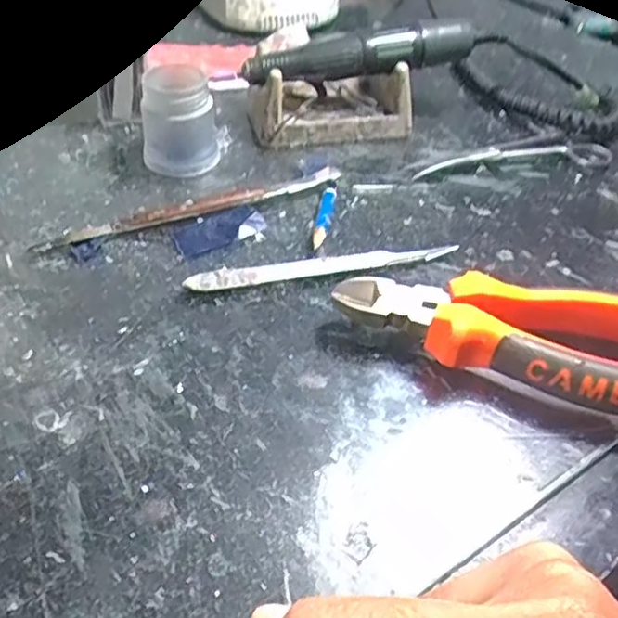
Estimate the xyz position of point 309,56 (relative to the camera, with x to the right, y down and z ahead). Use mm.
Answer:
(0, -154, 401)

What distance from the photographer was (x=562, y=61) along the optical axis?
0.557m

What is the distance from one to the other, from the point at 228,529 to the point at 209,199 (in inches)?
7.35

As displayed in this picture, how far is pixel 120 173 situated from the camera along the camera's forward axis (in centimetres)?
38.1

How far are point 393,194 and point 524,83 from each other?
7.90 inches

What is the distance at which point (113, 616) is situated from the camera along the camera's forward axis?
0.205 metres

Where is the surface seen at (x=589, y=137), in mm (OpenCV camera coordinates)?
(186, -114, 437)

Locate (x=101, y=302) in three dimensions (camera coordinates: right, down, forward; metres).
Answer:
(-0.096, -0.003, 0.304)

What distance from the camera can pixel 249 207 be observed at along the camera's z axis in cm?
35.5

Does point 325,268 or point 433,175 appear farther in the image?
point 433,175

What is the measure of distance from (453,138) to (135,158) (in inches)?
8.04

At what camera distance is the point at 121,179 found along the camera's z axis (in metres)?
0.377

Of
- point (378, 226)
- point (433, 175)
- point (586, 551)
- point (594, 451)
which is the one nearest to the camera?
point (586, 551)

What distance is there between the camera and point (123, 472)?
0.794ft

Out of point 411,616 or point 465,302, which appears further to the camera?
point 465,302

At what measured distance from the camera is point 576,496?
9.69 inches

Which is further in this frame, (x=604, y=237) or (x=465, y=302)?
(x=604, y=237)

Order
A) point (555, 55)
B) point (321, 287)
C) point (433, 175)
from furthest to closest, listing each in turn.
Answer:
point (555, 55)
point (433, 175)
point (321, 287)

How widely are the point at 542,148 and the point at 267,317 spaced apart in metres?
0.237

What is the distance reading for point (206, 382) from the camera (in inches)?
10.83

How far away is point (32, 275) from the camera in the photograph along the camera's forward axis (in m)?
0.314

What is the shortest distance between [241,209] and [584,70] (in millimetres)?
359

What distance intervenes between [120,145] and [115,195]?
2.12 inches
